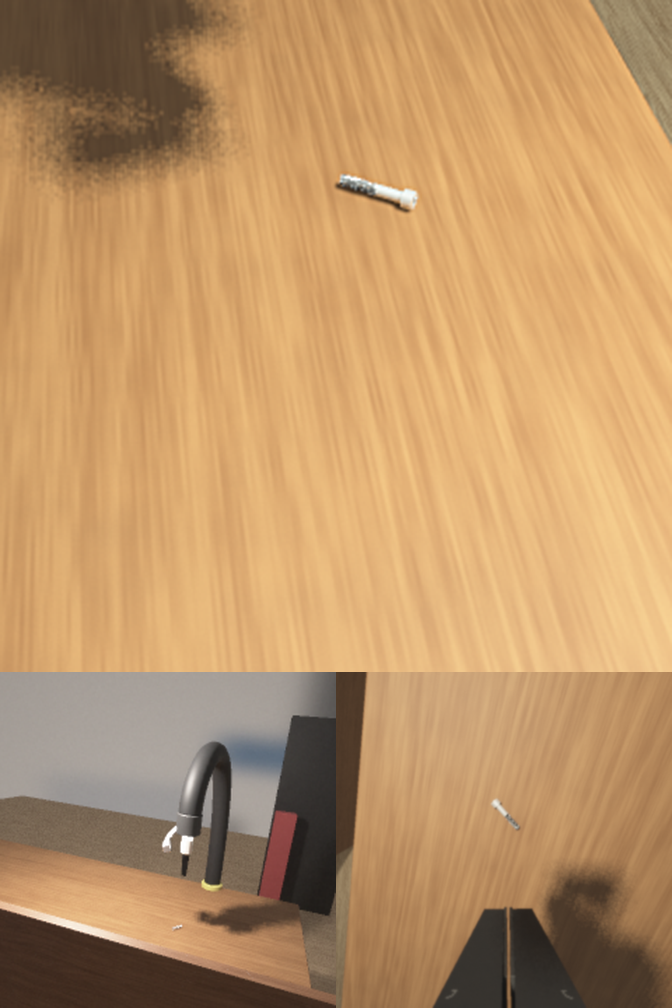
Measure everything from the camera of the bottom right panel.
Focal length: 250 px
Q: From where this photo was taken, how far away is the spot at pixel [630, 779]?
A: Approximately 259 mm.
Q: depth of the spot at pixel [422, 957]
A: It's roughly 326 mm from the lens.
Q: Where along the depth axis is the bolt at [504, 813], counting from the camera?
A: It's about 260 mm away.
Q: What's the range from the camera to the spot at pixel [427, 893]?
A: It's 297 mm away.
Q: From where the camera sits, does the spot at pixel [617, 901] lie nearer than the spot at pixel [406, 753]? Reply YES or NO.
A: NO
